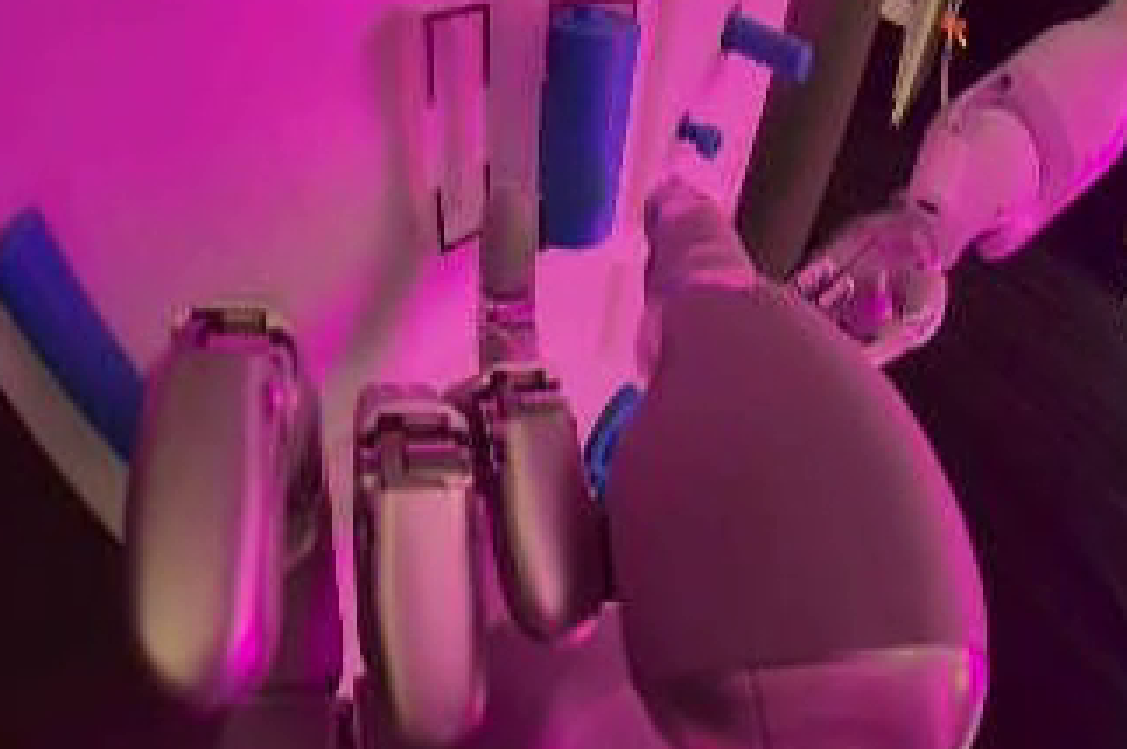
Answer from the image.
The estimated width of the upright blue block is 2.5 centimetres.
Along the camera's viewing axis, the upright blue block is 13.0 centimetres out.
